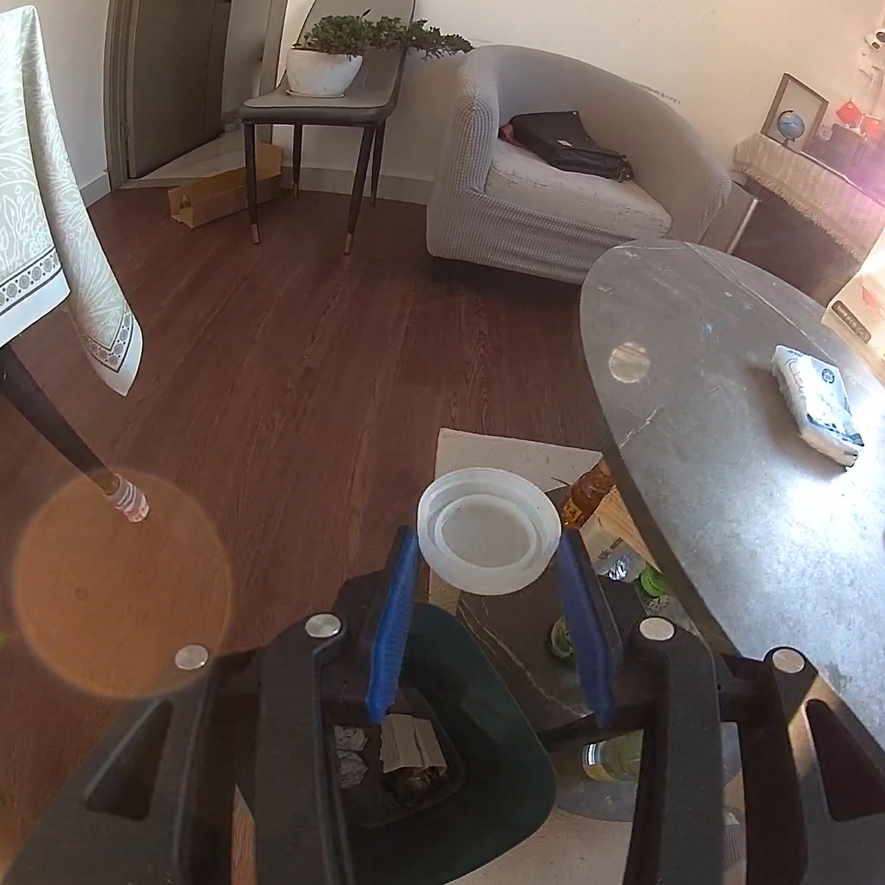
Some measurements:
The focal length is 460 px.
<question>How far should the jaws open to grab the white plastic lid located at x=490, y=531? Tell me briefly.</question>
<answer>It's about 1.6 inches across.</answer>
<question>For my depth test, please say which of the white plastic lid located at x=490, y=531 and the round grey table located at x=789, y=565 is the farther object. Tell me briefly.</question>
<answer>The round grey table, it's more distant.</answer>
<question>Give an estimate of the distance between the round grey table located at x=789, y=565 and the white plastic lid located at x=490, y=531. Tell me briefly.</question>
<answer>The distance is about 5.0 inches.</answer>
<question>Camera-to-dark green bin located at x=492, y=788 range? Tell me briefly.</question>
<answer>15.1 inches, roughly.</answer>
